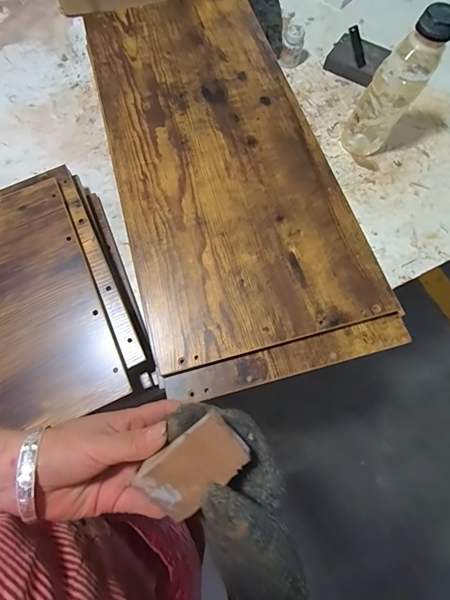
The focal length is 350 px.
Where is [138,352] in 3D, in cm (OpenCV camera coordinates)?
(-9.4, 5.0, 37.4)

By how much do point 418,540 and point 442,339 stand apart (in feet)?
2.096

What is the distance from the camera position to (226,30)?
519 millimetres

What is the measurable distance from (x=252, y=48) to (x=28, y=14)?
1.458 feet

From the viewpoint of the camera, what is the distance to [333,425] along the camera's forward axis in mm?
1403

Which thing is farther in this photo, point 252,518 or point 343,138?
point 343,138

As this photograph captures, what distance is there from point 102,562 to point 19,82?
0.684 m

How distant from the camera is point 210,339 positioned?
0.393m

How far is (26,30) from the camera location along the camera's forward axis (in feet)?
1.825

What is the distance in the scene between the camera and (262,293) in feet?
1.352

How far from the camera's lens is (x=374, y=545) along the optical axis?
4.019 ft

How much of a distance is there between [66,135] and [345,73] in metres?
0.480

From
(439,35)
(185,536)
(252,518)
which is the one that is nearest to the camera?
(252,518)

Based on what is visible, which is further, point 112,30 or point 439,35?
point 112,30

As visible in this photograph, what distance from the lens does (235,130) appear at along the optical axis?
0.467 m

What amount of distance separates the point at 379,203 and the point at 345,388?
105.3 centimetres

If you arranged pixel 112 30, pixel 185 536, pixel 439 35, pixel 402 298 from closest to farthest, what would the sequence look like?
pixel 439 35, pixel 112 30, pixel 185 536, pixel 402 298

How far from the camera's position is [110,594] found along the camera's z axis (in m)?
0.276

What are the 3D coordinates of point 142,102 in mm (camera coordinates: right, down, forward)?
(-122, -292, 469)

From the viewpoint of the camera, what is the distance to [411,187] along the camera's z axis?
53.7 centimetres

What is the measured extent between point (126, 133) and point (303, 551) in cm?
134.3

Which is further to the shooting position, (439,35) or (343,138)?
(343,138)

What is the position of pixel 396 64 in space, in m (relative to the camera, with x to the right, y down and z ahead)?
(0.204, -0.288, 0.412)
